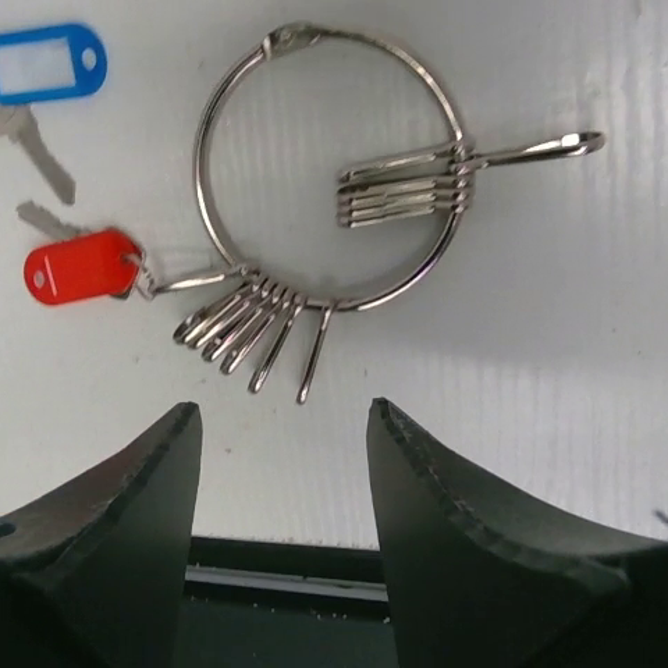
- how far left or right do the fingers have to go to be in line with the red key at column 80, row 267
- Relative to the jaws, the side-to-side position of the red key at column 80, row 267 is 7.2cm left.
- Find the distance between the blue-tagged key at column 42, row 63 and the camera.
- The range from the camera to the blue-tagged key at column 42, row 63 is 19.9cm.
- Left or right of the gripper: the blue-tagged key at column 42, row 63?
- To reach the blue-tagged key at column 42, row 63, the hand has to go left.
- How far ahead of the fingertips, in the direction they point, is the red key at column 80, row 267?
- Along the tool axis, the red key at column 80, row 267 sits beyond the tool tip by 7.4cm.
